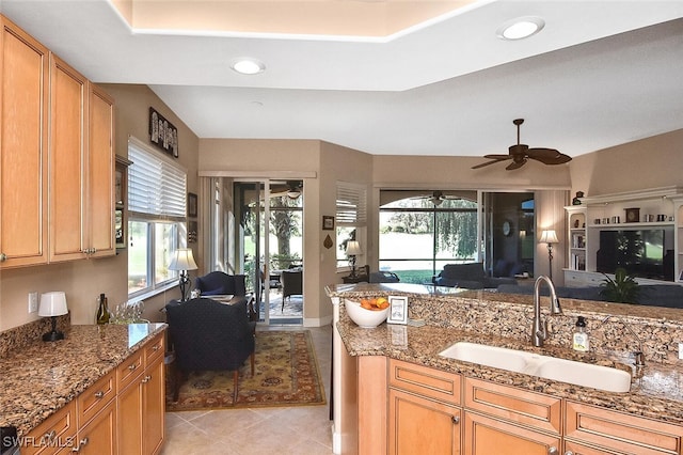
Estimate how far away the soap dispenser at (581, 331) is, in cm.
175.2
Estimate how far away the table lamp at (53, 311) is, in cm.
197.7
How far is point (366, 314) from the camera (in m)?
2.21
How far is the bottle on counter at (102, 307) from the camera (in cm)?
251.0
